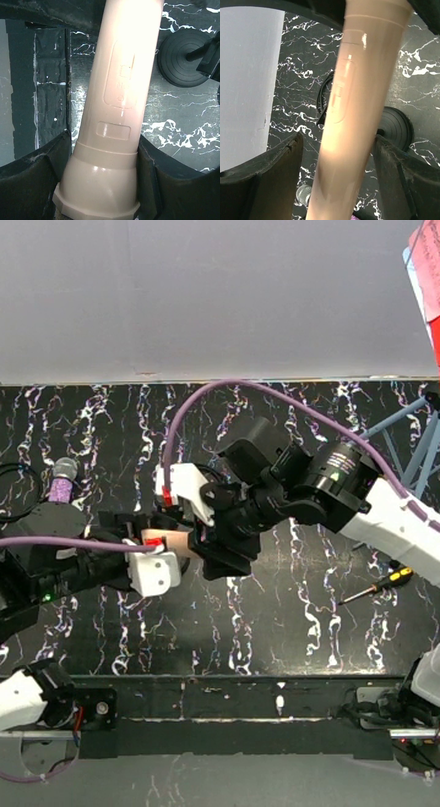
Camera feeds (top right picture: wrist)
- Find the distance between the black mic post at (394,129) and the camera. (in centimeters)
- 38.9 centimeters
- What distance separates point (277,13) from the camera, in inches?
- 29.1 inches
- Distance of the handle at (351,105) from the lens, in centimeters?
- 10.7 centimeters
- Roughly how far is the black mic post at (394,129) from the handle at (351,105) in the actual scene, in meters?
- 0.308 meters
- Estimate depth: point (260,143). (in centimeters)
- 75.6 centimeters
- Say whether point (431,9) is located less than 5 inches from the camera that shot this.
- Yep
